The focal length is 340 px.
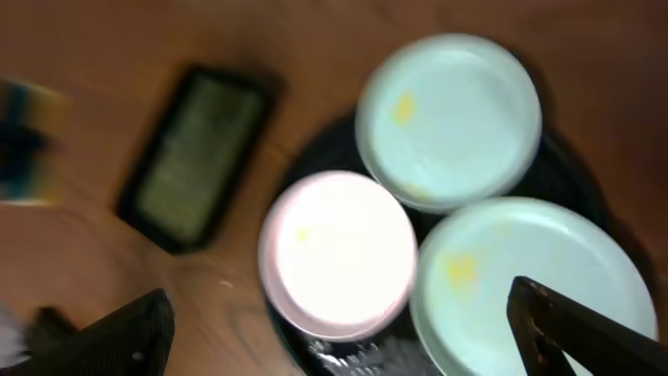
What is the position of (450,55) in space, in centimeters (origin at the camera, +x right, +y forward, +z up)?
(13.0, 36.6, 14.2)

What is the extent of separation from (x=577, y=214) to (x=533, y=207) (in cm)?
3.4

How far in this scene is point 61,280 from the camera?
1.959 feet

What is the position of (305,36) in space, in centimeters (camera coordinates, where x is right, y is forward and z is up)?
(-3.9, 51.7, 23.0)

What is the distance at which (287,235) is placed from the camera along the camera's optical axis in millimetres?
431

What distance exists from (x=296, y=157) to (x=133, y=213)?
0.31 meters

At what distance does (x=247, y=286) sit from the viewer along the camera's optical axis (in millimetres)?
448

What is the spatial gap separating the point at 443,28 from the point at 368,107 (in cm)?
14.9

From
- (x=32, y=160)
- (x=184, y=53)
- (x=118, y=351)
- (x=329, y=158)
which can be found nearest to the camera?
(x=118, y=351)

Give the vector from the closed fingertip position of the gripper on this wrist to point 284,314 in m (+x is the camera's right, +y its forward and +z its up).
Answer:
(-0.054, 0.300, -0.115)

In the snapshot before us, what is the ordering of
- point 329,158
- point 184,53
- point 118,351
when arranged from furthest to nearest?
1. point 184,53
2. point 329,158
3. point 118,351

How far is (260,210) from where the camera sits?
18.50 inches

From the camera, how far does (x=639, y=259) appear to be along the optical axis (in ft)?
0.99

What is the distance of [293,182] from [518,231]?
10.64 inches

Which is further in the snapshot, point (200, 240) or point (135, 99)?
point (135, 99)

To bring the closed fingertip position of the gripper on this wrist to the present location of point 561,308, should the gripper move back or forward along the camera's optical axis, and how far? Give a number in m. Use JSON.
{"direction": "back", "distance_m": 0.022}

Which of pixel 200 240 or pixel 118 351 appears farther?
pixel 200 240

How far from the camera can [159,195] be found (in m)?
0.55

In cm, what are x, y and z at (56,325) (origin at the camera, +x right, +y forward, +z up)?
(-46.7, 57.1, -23.6)

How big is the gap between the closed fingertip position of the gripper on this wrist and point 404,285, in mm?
285

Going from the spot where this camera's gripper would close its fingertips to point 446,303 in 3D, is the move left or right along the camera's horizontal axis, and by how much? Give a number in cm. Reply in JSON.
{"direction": "right", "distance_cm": 11.7}

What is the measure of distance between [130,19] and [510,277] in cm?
84.6

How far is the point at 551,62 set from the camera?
1.217 ft

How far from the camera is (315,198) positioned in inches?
16.69

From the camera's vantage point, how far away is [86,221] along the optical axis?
61.0 cm

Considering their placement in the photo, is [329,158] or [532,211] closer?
[532,211]

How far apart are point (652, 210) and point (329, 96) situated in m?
0.37
